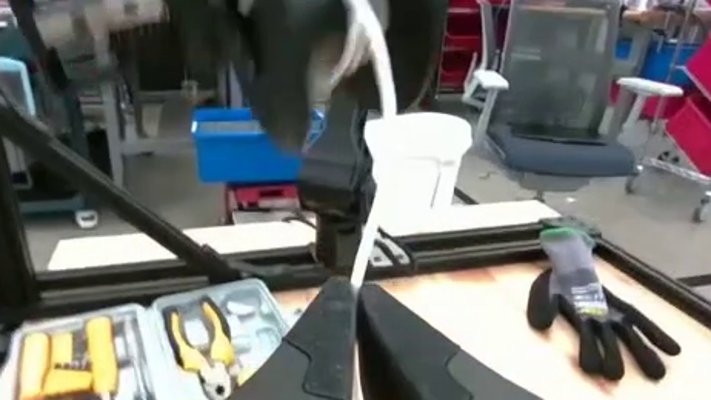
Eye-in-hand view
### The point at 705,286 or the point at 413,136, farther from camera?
The point at 705,286

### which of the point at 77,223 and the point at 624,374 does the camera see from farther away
The point at 77,223

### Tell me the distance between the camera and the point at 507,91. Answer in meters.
2.27 meters

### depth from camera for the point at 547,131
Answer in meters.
2.22 meters

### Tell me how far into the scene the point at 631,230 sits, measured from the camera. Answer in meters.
2.55 meters

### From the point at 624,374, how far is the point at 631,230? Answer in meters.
2.35 meters

